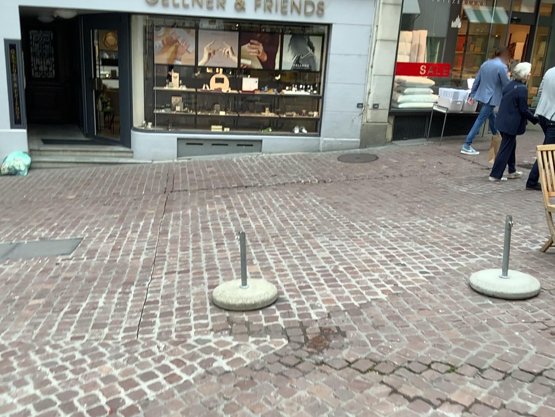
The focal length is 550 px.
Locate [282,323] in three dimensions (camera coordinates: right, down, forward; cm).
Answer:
(3, 72, 343)

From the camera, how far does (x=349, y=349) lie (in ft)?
10.1

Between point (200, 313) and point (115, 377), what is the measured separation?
858 mm

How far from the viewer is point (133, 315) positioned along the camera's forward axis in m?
3.61

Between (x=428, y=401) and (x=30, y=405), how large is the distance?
1.89m

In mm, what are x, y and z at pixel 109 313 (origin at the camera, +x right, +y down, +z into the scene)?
(-1122, 702, 3660)

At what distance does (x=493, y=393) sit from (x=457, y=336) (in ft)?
1.90

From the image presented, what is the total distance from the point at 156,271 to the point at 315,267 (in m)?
1.28

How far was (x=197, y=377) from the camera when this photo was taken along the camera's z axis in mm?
2832

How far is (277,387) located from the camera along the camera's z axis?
107 inches

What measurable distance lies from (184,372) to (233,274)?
1436 mm

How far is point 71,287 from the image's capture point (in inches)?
164

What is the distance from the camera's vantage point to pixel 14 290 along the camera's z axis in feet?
13.7

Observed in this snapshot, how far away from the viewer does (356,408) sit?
99.7 inches

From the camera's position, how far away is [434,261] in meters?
4.46

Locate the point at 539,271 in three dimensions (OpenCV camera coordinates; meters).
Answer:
(1.98, 0.48, 4.21)

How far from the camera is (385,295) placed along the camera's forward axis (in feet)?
12.5
